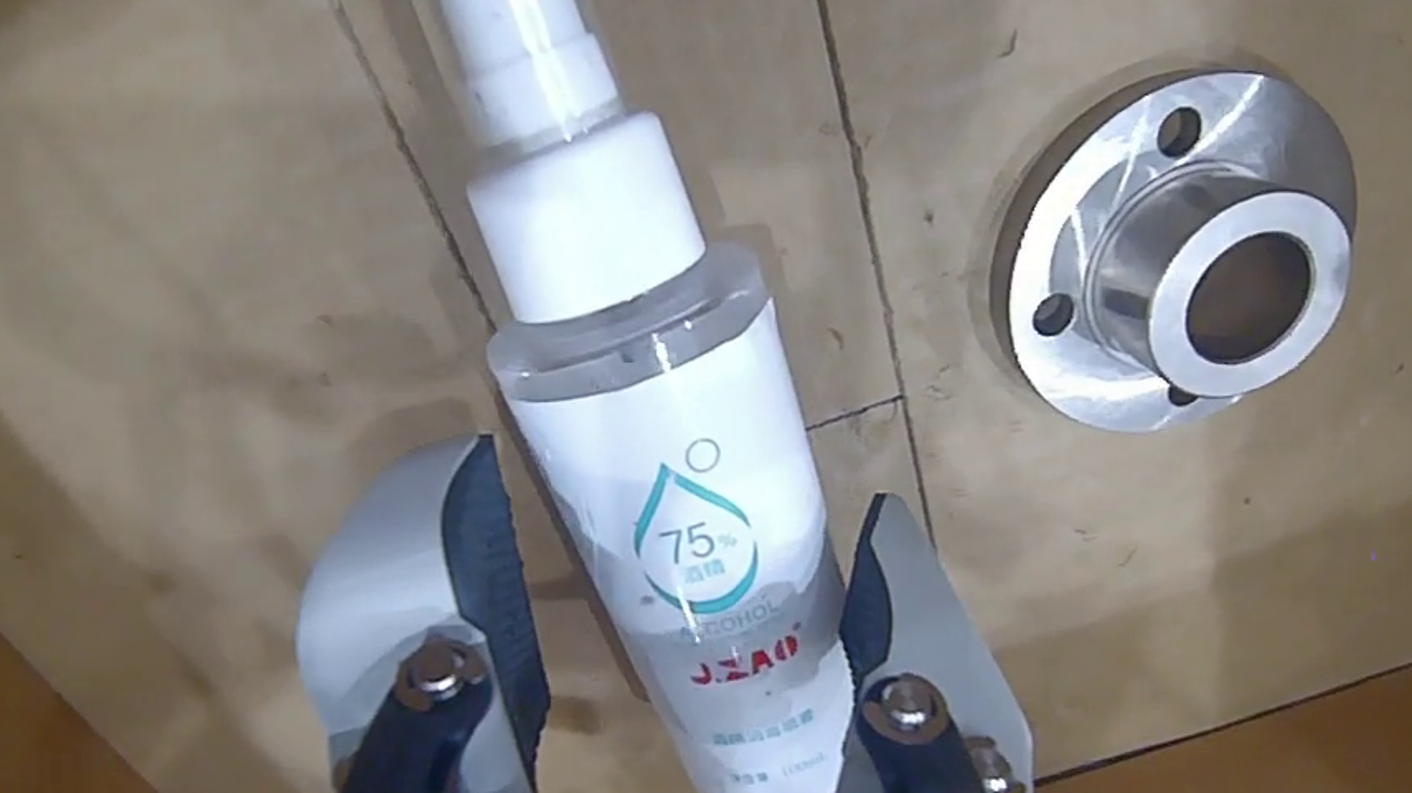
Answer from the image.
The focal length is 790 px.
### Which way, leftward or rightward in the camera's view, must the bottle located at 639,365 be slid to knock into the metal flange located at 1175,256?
rightward

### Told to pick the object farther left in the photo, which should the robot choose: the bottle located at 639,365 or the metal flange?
the bottle

